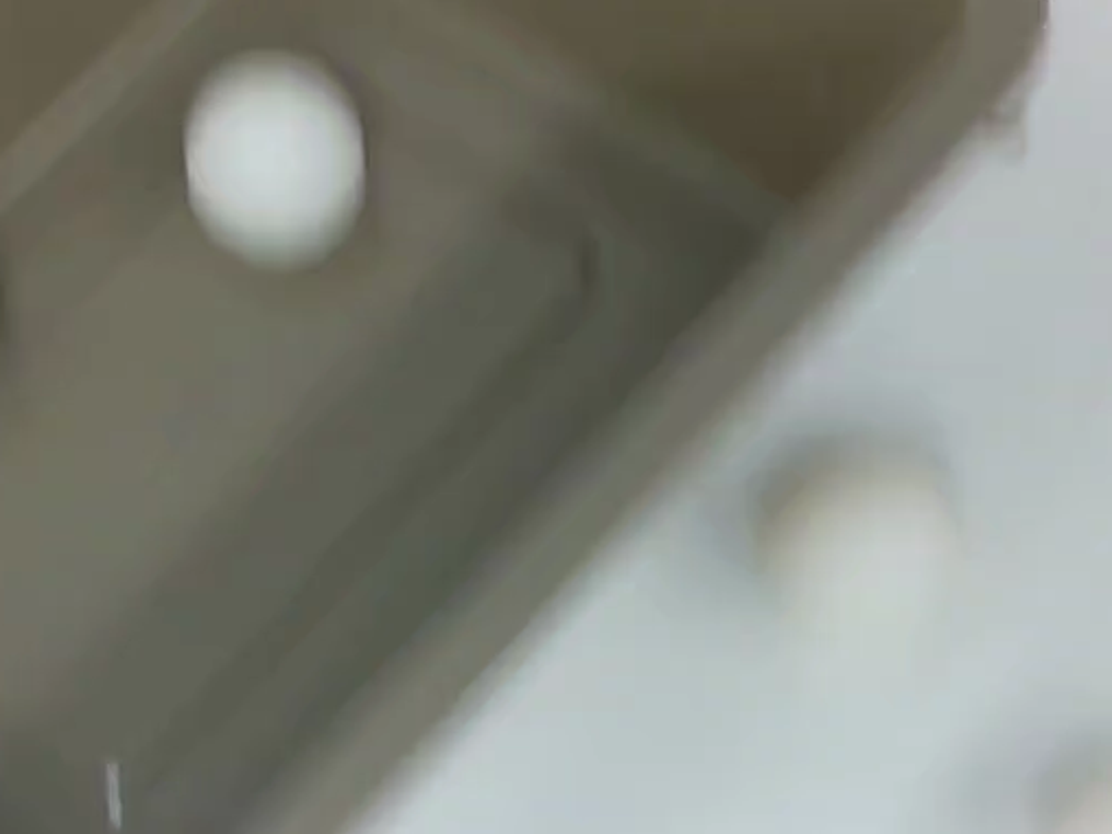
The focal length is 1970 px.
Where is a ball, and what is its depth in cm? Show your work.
Location: (272, 117)
Edge pixels: (275, 53), (275, 268)
Span in the image = 268 - 53 = 215 px
True span ~ 4.8 cm
Distance from the camera = focal length * true span / span in the image = 1970 * 4.8 / 215 = 44.0 cm
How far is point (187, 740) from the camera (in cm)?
42.8
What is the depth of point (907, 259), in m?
0.442
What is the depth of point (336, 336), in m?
0.453
